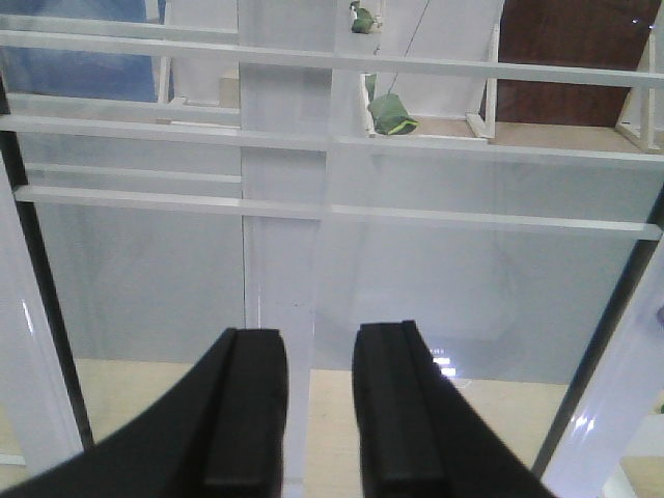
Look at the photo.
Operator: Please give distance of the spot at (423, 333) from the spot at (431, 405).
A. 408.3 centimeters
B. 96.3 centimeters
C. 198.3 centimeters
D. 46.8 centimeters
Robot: D. 46.8 centimeters
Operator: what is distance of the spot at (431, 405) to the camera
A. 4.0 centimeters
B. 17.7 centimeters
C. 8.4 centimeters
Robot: C. 8.4 centimeters
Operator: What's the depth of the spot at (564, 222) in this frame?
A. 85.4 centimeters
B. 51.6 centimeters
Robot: B. 51.6 centimeters
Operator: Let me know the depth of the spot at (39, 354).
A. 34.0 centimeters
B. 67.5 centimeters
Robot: B. 67.5 centimeters
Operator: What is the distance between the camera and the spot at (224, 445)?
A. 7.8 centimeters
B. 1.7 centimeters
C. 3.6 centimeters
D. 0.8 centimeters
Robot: A. 7.8 centimeters
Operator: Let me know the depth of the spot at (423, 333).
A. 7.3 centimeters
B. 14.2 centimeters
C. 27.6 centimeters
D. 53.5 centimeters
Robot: D. 53.5 centimeters
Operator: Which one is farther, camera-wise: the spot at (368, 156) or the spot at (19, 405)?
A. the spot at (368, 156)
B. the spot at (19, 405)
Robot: B. the spot at (19, 405)
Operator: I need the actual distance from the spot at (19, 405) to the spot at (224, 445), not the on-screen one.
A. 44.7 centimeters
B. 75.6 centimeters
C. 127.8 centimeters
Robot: B. 75.6 centimeters
